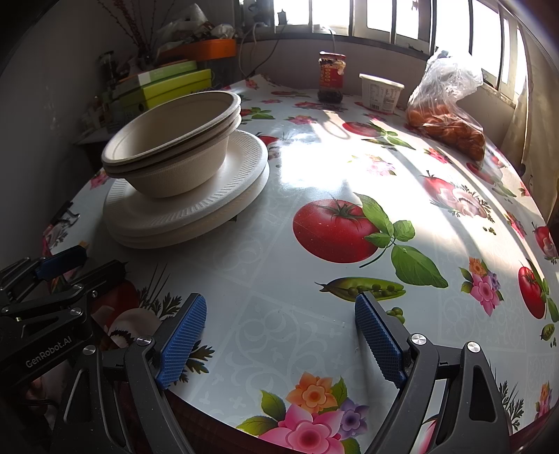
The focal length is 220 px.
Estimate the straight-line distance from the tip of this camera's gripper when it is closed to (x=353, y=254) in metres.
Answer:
0.06

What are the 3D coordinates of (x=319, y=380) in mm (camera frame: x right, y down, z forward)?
(20, 73, 91)

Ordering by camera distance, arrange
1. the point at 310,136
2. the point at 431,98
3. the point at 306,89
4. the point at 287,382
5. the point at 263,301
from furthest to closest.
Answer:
the point at 306,89 → the point at 431,98 → the point at 310,136 → the point at 263,301 → the point at 287,382

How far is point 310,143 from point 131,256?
0.25 m

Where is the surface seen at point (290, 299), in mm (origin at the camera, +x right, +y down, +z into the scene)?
(7, 37, 124)

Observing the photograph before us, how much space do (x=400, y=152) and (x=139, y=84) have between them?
2.067 ft

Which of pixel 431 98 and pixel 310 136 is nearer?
pixel 310 136

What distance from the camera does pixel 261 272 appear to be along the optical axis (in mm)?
137

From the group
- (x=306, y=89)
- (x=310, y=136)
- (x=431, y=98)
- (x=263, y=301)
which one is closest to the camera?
(x=263, y=301)

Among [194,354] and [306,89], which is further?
[306,89]

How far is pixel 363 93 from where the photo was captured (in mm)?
435

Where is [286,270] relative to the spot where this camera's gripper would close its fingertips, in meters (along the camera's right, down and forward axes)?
(0.004, -0.015, 0.008)

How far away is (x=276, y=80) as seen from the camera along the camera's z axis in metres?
0.63

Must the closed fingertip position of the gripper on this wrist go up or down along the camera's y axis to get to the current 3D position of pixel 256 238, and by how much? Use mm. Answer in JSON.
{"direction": "up", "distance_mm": 36}

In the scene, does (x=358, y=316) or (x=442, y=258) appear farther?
(x=442, y=258)

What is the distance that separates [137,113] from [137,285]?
56.3cm

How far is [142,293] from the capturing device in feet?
0.41

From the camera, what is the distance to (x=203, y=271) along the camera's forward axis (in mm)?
138

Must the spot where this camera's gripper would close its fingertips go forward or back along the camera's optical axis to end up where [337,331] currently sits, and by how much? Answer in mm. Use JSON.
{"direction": "back", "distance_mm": 21}

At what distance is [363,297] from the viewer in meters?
0.10

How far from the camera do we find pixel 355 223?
0.17 m

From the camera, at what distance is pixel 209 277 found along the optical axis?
13.5 centimetres

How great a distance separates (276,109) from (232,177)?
31.1 cm

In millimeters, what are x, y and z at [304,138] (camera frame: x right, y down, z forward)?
(35, -139, 278)

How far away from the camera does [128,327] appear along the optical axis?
106mm

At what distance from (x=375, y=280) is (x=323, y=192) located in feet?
0.31

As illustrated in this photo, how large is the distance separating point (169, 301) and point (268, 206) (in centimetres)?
10.9
